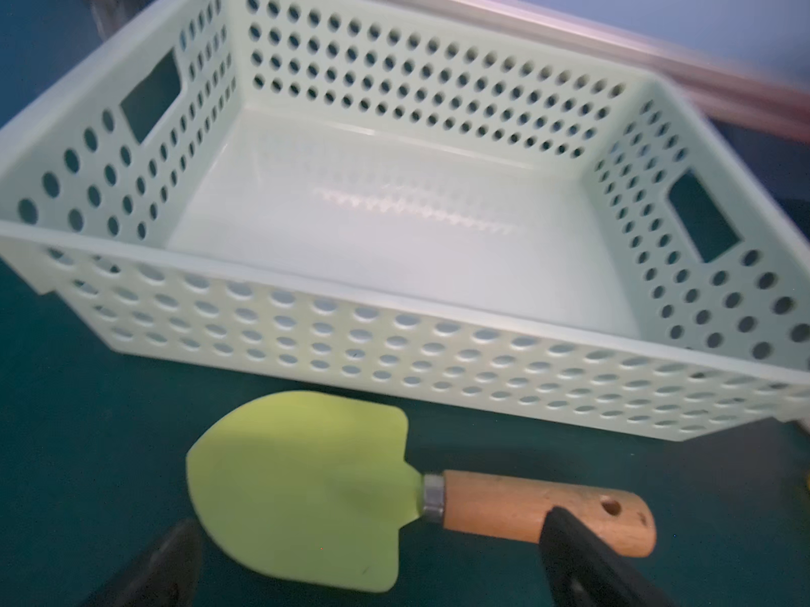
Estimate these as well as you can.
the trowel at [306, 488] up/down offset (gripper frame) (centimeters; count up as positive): -4
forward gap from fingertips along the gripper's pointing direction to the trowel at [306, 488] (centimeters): 4
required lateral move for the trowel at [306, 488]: left
